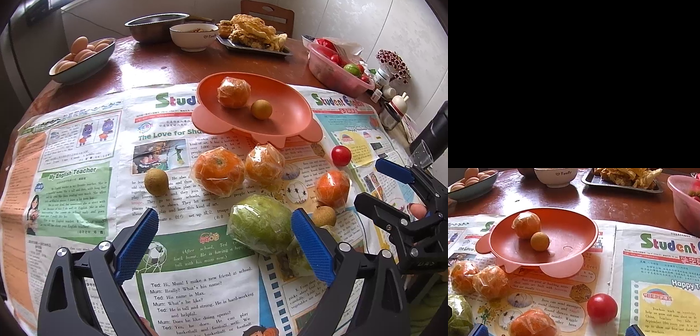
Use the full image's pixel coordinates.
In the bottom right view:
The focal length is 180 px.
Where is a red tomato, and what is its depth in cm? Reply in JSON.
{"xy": [602, 308], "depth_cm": 15.3}
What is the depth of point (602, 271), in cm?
21.0
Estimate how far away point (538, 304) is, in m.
0.190
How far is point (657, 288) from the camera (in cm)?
18.4
